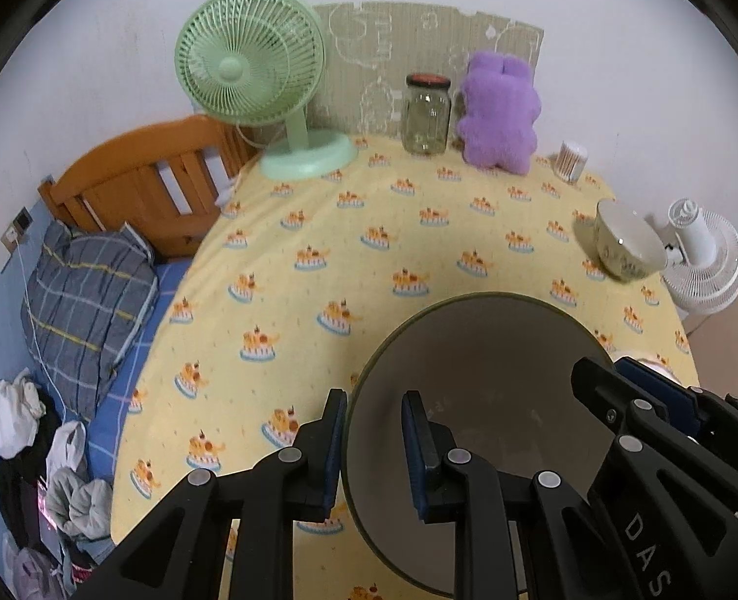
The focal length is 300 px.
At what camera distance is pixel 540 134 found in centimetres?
46.9

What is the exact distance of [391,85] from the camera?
0.451m

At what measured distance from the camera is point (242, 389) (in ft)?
0.816

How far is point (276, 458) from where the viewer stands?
7.2cm

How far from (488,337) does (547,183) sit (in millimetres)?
459

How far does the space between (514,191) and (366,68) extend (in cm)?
33.9

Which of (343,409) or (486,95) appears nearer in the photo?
(343,409)

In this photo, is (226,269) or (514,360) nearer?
(514,360)

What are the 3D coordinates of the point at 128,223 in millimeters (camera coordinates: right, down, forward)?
(-763, -258, 711)

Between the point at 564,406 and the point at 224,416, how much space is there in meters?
0.259

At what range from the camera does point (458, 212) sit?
0.380 metres

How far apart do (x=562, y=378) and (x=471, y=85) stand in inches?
18.72

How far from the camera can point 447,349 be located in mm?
130

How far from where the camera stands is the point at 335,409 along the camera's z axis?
0.329 feet

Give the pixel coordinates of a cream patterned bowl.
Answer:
[625,242]

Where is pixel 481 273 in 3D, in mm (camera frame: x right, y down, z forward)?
(125, -31, 318)

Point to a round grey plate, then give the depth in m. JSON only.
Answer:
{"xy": [493, 360], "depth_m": 0.132}

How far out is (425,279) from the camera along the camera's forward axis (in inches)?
12.35

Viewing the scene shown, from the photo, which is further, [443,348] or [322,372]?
[322,372]

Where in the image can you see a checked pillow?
(87, 306)
